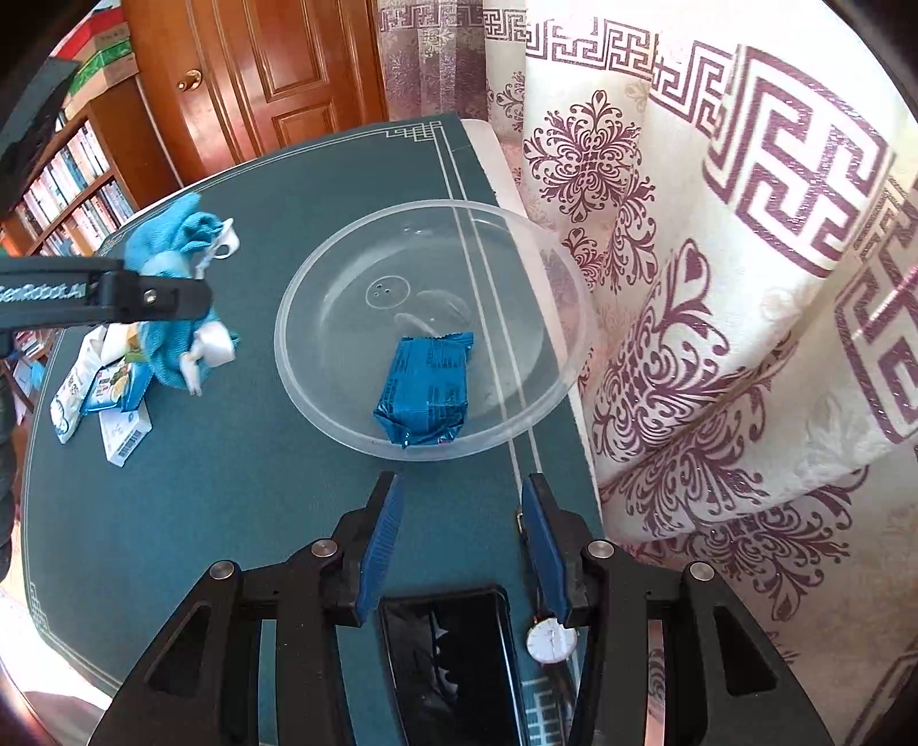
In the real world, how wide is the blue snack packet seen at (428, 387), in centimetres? About 4.5 centimetres
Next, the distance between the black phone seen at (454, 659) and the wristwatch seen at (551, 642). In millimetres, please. About 57 millimetres
